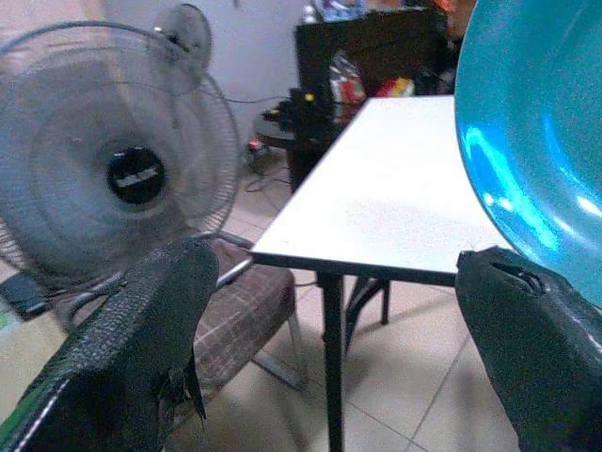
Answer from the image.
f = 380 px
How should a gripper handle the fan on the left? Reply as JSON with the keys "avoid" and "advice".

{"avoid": "poking anything through the wire guard", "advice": "make sure it is switched off, then hold it by its stand or base"}

Camera distance of the point near (244, 312)? A rough figure will do.

Approximately 690 millimeters.

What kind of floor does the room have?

The room has a floor of pale tiles.

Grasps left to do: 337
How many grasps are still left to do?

There are 337 grasps left to do.

The surface at (547, 361) or the surface at (30, 253): which one is farther away from the camera?

The surface at (30, 253).

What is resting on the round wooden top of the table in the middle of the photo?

The table top is rectangular and white, and mostly bare.

Say how much deeper the surface at (435, 379) sits than the surface at (325, 209). A rough figure will do.

Approximately 484 millimeters.

Which sits in front relative to the camera, the surface at (267, 433) or the surface at (32, 249)?

The surface at (32, 249).

